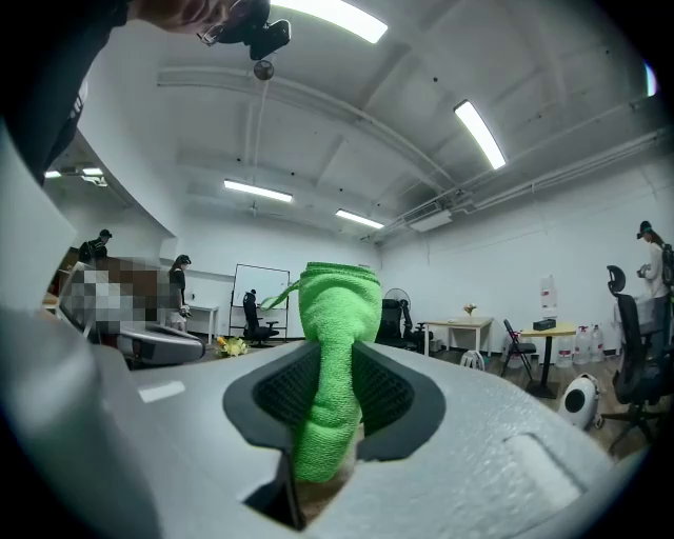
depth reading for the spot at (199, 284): 2.84 m
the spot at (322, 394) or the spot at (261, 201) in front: the spot at (322, 394)
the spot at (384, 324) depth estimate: 2.65 m
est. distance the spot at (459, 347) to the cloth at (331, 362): 3.79 m
